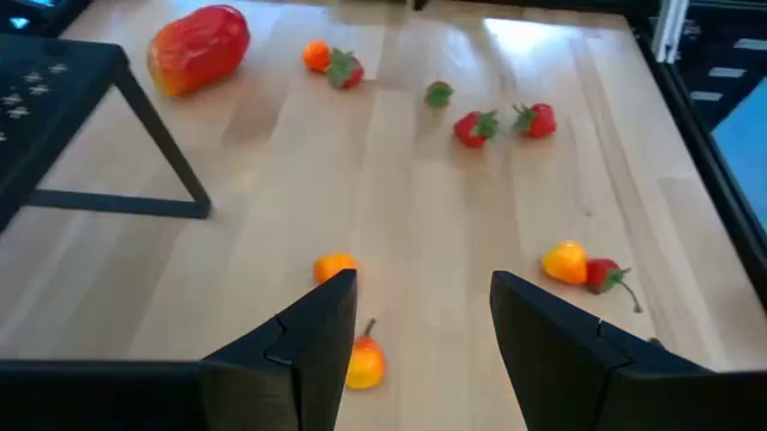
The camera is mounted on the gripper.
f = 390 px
Operator: Give me the width of the strawberry at 536,123, please. I need it in centimetres. No need to be exact. Leave out the unit.
Robot: 4
Operator: depth of the strawberry at 536,123
I need it in centimetres. No need to be exact. Leave out the unit.
Robot: 38
